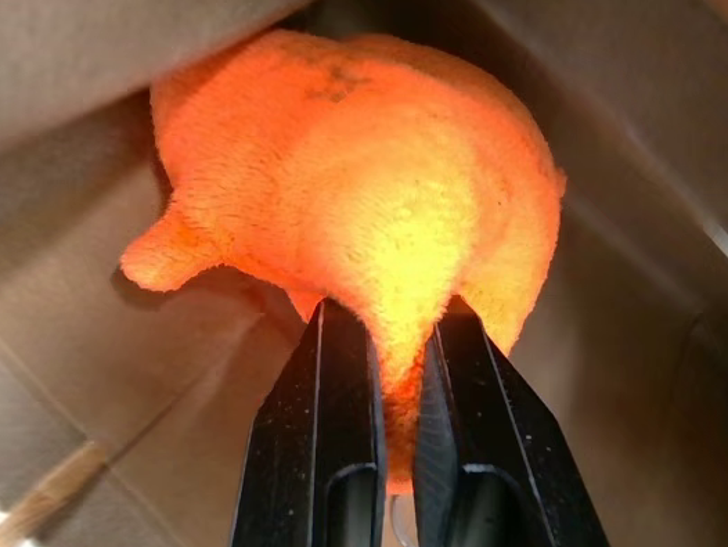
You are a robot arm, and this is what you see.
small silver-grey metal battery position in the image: not in the image
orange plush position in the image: 357,175
